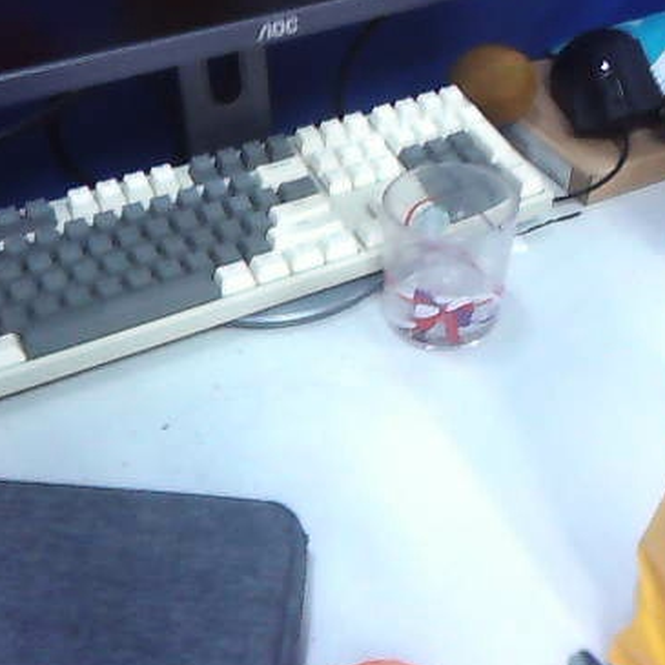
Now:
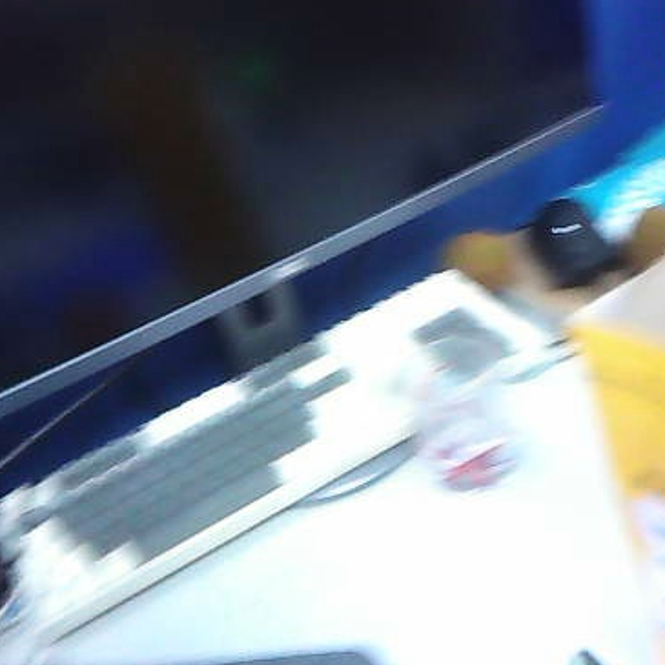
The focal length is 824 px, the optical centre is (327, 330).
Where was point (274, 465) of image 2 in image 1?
[218, 272]
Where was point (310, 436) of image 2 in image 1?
[265, 247]
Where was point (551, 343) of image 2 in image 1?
[560, 197]
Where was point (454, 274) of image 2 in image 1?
[465, 92]
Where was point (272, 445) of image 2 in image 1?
[219, 248]
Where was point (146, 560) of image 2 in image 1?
[44, 353]
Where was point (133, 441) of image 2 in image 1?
[46, 209]
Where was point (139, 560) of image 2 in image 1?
[35, 351]
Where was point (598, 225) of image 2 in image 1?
[645, 68]
